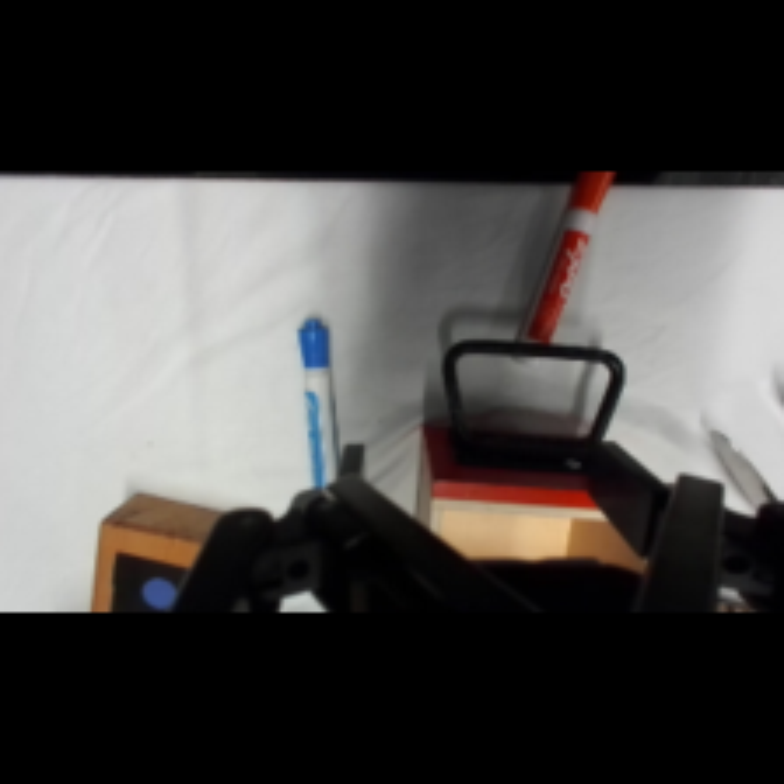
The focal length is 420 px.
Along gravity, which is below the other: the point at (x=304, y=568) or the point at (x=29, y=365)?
It's the point at (x=29, y=365).
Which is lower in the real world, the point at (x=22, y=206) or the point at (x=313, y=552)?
The point at (x=22, y=206) is lower.
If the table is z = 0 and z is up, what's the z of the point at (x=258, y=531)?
It's 19.1 cm up.
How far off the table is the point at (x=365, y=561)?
It's 19.6 cm up.
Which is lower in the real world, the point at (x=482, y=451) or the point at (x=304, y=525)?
The point at (x=482, y=451) is lower.
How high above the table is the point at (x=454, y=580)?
Its height is 21.3 cm.
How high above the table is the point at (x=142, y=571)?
It's 3.7 cm up.
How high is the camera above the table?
The camera is at 27.9 cm.
